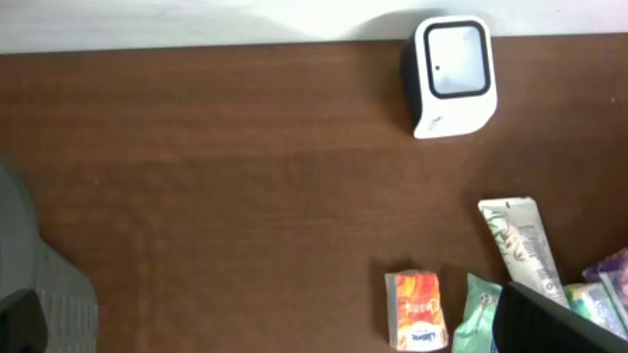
What's the distance to the spot at (572,94) from the camera position, in mm? -> Roughly 625 mm from the viewpoint.
Please report the distance between the lens and the spot at (80,41). I need it in mm. -> I'd estimate 531 mm.
Quick one: depth of the spot at (25,171), in mm? -> Depth: 493 mm.
